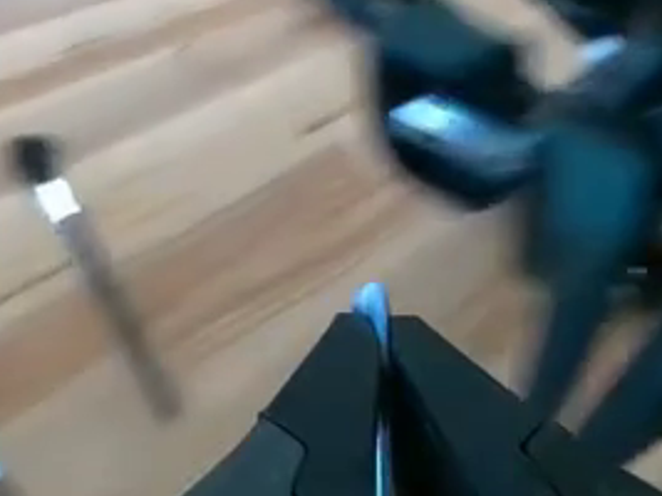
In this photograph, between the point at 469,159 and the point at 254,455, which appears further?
the point at 469,159

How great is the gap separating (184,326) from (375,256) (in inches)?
4.54

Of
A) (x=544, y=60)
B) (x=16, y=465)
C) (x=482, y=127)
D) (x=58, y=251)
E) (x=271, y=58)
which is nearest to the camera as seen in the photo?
(x=482, y=127)

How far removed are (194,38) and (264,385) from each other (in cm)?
21.8

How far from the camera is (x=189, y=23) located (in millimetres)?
471

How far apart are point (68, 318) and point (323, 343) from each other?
269mm

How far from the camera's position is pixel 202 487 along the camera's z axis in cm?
6.3

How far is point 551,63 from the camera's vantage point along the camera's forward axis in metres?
0.580

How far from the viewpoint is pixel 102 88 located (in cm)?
41.9

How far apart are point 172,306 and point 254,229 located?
64 mm

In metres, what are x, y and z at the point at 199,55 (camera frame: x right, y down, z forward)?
(-0.076, -0.111, 0.459)

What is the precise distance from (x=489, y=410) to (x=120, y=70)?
0.391 meters

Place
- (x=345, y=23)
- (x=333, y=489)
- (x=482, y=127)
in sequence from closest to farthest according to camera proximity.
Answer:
(x=333, y=489)
(x=482, y=127)
(x=345, y=23)

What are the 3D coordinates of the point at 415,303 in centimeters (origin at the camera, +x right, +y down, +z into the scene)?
(4.4, 2.9, 42.1)

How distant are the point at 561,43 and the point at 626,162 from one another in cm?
45.6

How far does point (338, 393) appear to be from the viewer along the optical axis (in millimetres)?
81

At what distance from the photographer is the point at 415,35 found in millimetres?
213

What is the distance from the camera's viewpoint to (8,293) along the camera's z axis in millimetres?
336

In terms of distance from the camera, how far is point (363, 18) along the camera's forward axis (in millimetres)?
527

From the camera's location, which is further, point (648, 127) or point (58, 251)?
point (58, 251)

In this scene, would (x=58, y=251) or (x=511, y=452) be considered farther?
(x=58, y=251)

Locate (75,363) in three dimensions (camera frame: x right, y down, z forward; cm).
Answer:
(-10.6, 4.8, 33.1)

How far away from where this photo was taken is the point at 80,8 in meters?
0.443
